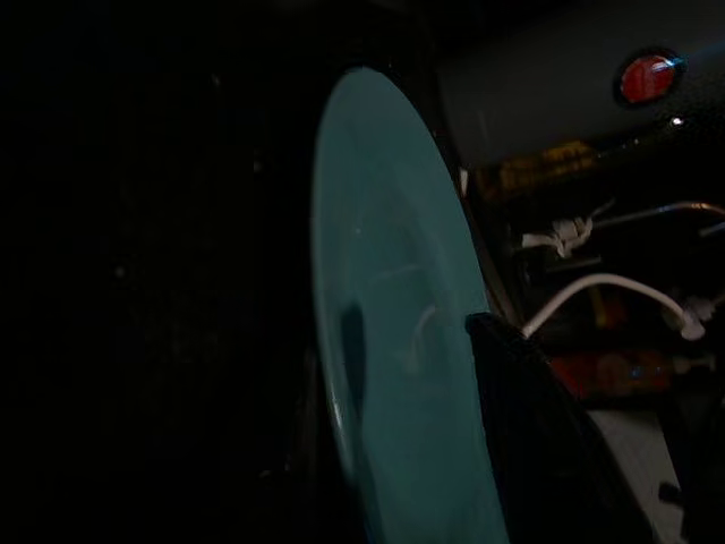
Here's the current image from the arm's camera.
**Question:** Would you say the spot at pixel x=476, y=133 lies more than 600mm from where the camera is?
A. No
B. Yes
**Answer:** A

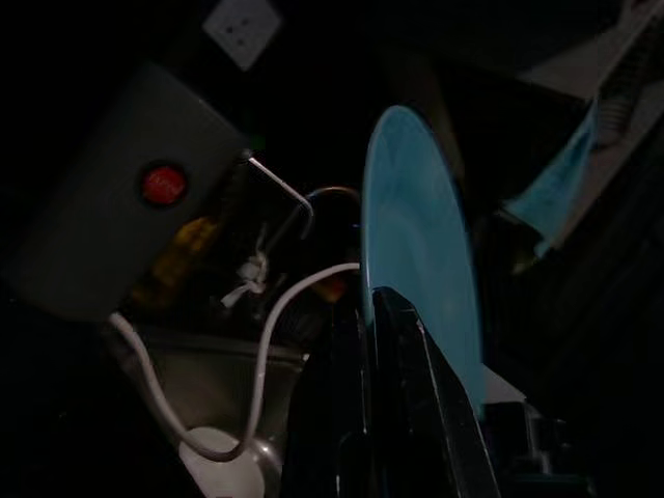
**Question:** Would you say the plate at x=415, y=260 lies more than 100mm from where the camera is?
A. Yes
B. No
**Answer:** A

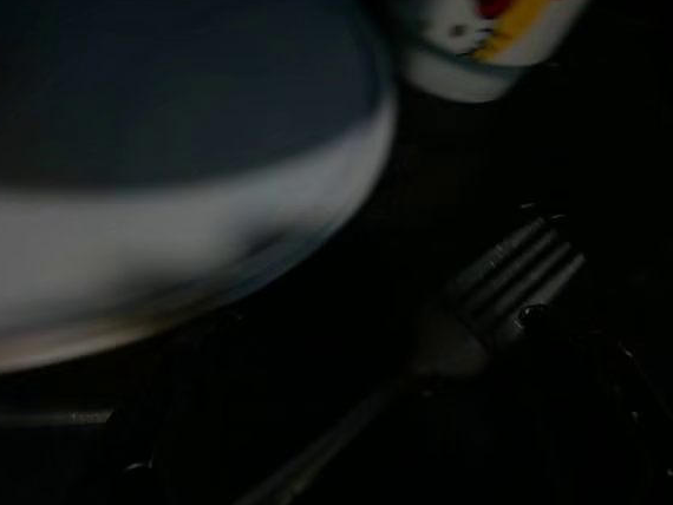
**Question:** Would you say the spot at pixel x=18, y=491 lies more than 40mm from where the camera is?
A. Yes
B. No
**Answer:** A

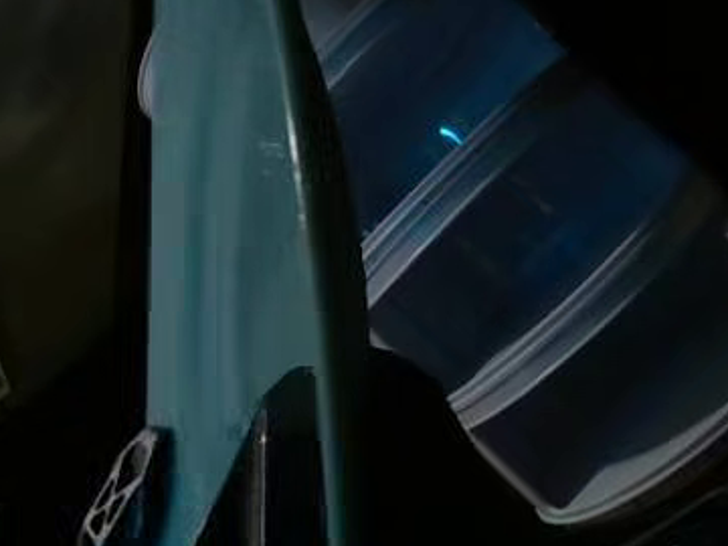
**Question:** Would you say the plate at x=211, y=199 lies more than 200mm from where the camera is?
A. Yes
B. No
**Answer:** B

